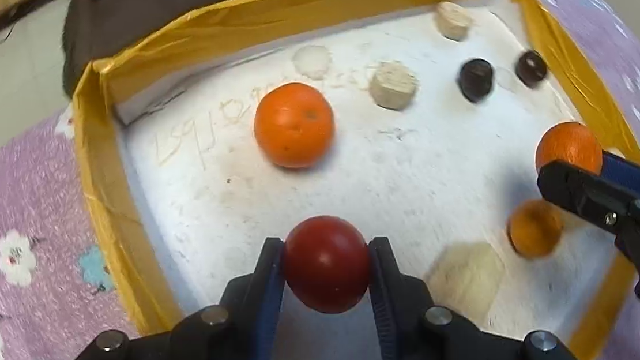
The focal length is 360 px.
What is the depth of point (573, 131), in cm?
12.7
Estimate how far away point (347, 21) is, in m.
0.194
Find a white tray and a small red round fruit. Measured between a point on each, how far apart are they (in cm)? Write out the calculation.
White tray: pixel (238, 209), depth ≈ 14.2 cm
Small red round fruit: pixel (327, 263), depth ≈ 10.1 cm
Offset across the image ≈ 3.8 cm
Depth offset = 14.2 - 10.1 = 4.1 cm
Total distance = √(offset across the image² + depth offset²) = √(3.8² + 4.1²) = 5.6 cm
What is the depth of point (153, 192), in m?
0.134
